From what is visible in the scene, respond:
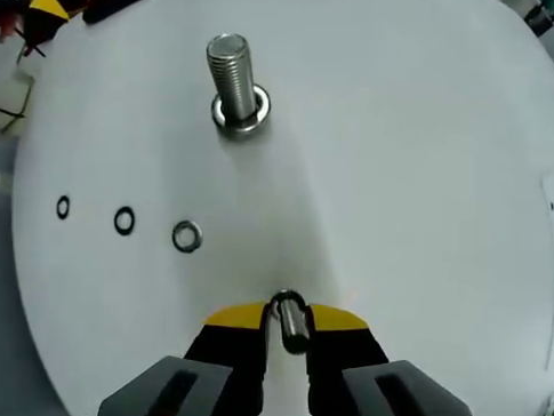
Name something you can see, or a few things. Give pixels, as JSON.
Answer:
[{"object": "small bolt", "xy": [291, 321]}]

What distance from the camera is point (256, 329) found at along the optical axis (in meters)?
0.082

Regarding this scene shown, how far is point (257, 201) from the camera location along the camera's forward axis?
0.142 m

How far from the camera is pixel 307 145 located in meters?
0.148

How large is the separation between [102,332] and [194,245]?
105mm

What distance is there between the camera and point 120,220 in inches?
5.44

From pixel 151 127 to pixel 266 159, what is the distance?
0.288 feet

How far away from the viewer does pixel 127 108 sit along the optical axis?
15.3 cm

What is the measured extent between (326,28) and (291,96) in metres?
0.091

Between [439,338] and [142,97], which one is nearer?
[439,338]

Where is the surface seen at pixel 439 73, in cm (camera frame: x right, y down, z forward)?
(15.4, -12.6, 16.5)

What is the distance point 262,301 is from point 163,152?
11.3 centimetres

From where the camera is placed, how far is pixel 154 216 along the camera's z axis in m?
0.139

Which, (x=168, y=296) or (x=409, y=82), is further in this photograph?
(x=409, y=82)

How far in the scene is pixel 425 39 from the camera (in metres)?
0.174

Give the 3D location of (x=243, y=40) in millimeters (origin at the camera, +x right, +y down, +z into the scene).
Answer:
(-14, -71, 84)

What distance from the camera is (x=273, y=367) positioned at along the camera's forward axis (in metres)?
0.125
